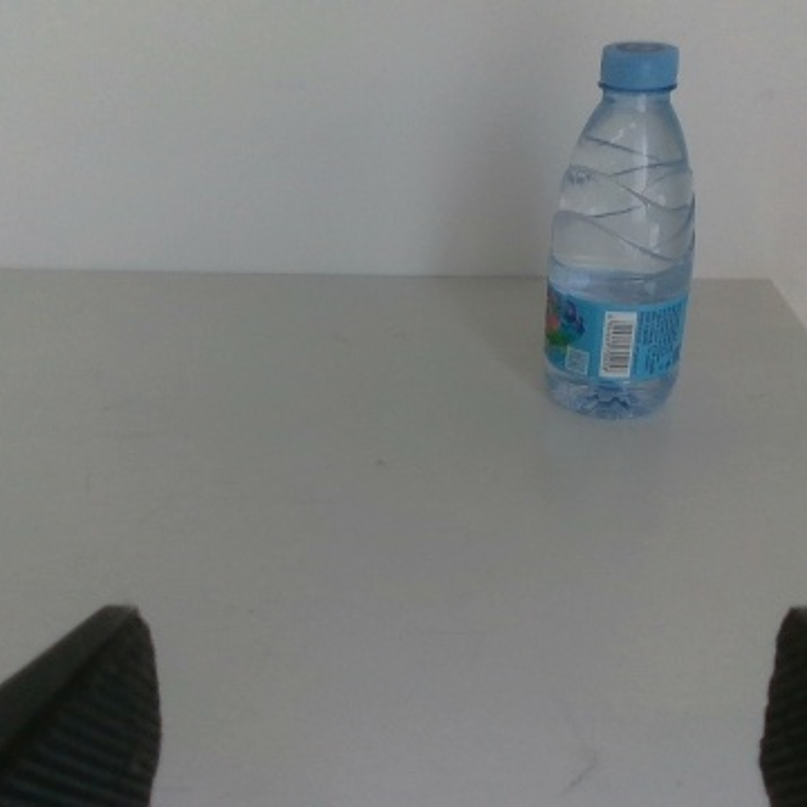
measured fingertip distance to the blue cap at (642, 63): 35.4 centimeters.
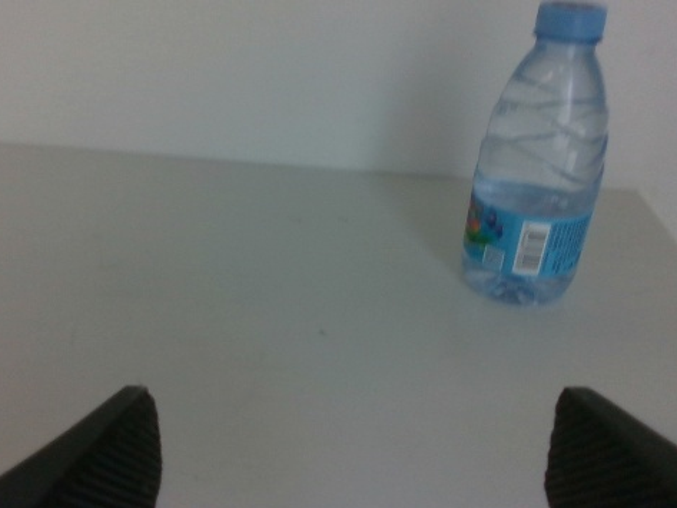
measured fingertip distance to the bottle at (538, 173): 24.8 centimeters.
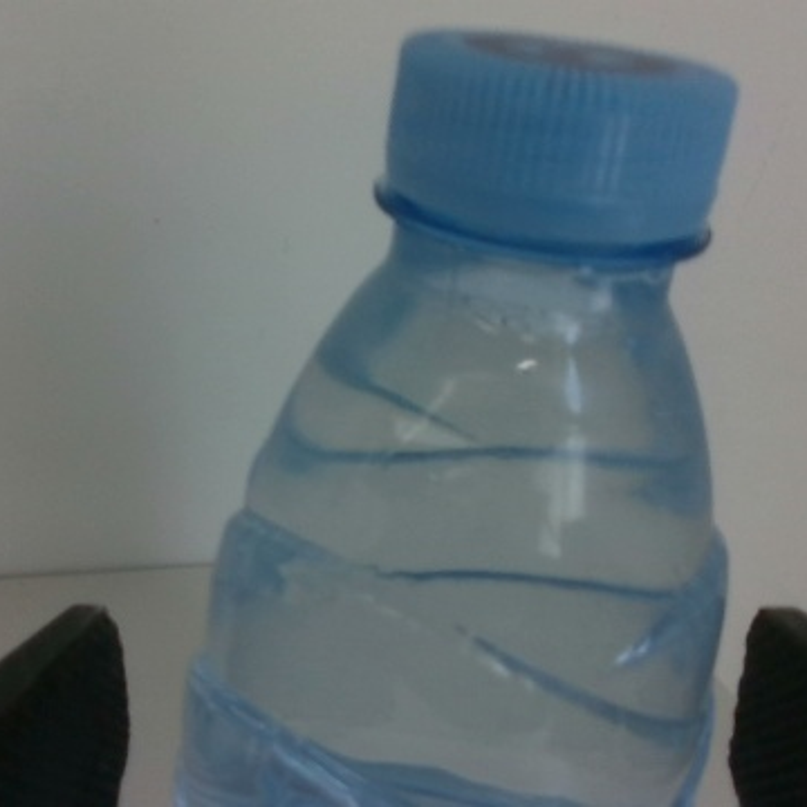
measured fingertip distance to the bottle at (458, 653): 17.6 centimeters.
